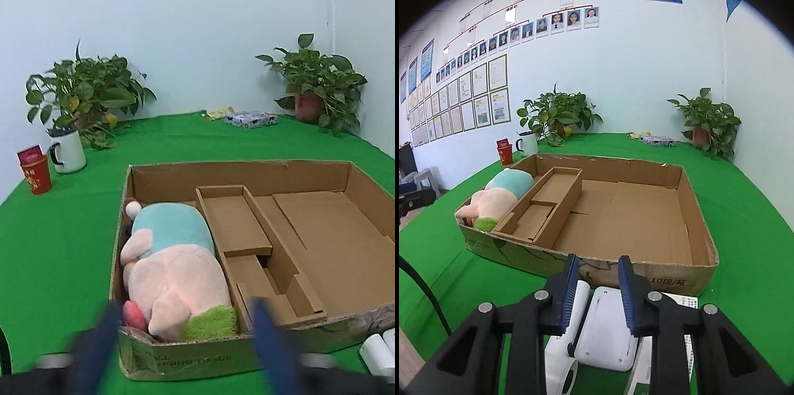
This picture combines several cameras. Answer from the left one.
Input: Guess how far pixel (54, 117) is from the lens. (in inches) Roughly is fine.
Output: The camera is 50 in from pixel (54, 117).
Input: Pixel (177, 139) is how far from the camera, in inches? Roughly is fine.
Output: 44 in from the camera.
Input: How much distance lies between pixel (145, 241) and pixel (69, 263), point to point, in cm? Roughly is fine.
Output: They're about 22 cm apart.
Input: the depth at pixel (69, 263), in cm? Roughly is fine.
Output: Around 48 cm.
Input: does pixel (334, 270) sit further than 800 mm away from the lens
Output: no
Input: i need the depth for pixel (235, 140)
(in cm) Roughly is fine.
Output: Close to 109 cm.
